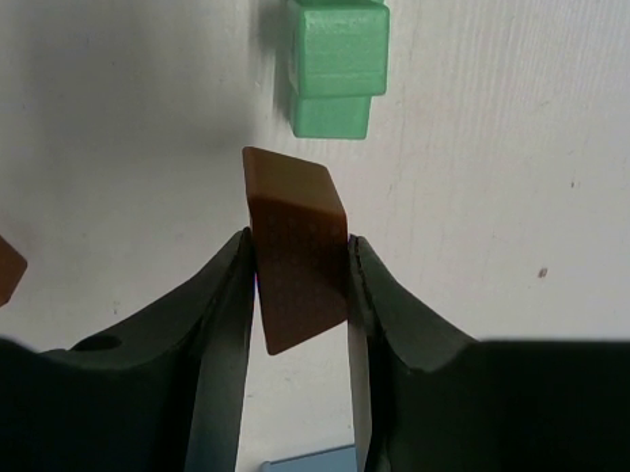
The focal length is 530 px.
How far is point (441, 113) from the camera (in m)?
0.251
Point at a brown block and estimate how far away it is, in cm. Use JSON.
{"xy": [295, 240], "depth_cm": 13.4}
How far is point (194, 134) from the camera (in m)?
0.231
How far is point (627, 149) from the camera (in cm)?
28.1
